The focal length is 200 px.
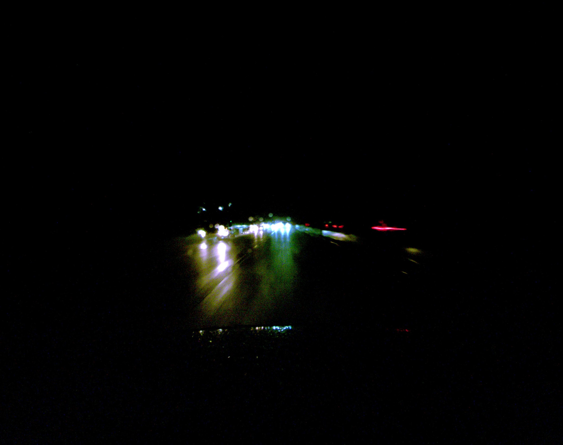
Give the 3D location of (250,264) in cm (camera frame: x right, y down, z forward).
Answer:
(-129, 163, 810)

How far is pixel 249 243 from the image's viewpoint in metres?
16.8

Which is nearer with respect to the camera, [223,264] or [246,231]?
[223,264]

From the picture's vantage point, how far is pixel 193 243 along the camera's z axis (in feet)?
61.8

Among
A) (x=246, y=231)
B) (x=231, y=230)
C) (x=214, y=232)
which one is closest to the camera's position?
(x=214, y=232)

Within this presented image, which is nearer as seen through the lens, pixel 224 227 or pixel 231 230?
pixel 224 227

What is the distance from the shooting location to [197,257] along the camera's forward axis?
33.7 ft

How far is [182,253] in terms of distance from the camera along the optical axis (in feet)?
39.8

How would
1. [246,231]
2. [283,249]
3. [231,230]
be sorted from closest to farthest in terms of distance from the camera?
[283,249] < [231,230] < [246,231]

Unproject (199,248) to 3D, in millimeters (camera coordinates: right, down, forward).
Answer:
(-6017, 1720, 14405)

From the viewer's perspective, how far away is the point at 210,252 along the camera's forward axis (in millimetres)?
11941

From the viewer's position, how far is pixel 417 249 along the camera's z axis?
6.06 m

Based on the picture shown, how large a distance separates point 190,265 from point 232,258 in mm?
1909

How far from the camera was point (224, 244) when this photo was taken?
52.9 ft

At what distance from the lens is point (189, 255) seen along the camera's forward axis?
37.2 feet

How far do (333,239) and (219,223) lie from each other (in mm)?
12185

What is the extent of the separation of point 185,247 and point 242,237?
29.0ft

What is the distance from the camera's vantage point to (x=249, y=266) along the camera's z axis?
779 centimetres

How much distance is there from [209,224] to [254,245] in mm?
8163

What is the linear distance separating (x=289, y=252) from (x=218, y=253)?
417 cm

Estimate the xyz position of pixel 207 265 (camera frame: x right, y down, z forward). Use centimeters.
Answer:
(-312, 170, 821)

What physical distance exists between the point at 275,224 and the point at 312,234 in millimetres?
55807

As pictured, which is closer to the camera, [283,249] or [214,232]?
[283,249]
